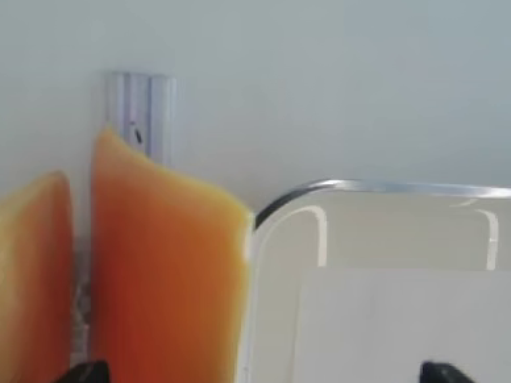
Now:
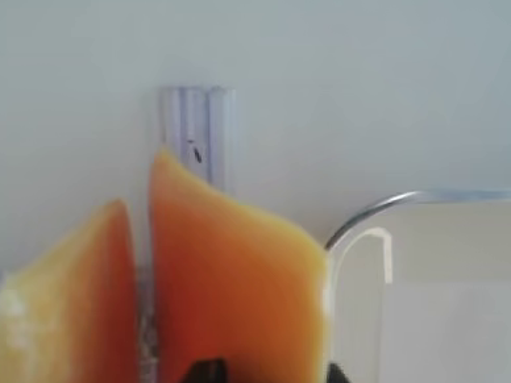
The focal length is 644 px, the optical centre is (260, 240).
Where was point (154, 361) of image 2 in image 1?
[86, 327]
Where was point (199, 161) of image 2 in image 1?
[139, 141]
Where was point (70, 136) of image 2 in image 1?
[18, 110]
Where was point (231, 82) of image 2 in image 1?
[173, 72]
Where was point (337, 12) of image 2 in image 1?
[273, 17]
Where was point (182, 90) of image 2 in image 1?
[127, 75]
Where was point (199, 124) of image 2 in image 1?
[142, 108]
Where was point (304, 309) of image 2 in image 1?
[224, 260]
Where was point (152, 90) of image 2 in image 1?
[99, 73]
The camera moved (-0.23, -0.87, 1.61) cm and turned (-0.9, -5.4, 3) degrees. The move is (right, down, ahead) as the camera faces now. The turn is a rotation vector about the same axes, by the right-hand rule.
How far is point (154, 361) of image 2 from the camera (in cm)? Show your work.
Same point in image 1: (86, 327)
Lens distortion: small
With the camera's turn undone = (86, 327) rotated by (0.9, 5.4, -3) degrees = (154, 322)
Shift in y = 322 - 361 = -39 px
Pixels from centre = 322 - 240 = 82 px
Depth = (focal length * move down - pixels from centre * move ahead) / shift = (644 * (-0.87) - 82 * 1.61) / (-39) = (-560.28 - 132.02) / (-39) = -692.3 / (-39) = 17.8 cm
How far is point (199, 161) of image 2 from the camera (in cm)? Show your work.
Same point in image 1: (139, 141)
Lens distortion: small
With the camera's turn undone = (139, 141) rotated by (0.9, 5.4, -3) degrees = (195, 137)
Shift in y = 137 - 161 = -24 px
Pixels from centre = 137 - 240 = -103 px
Depth = (focal length * move down - pixels from centre * move ahead) / shift = (644 * (-0.87) - (-103) * 1.61) / (-24) = (-560.28 - (-165.83)) / (-24) = -394.45 / (-24) = 16.4 cm
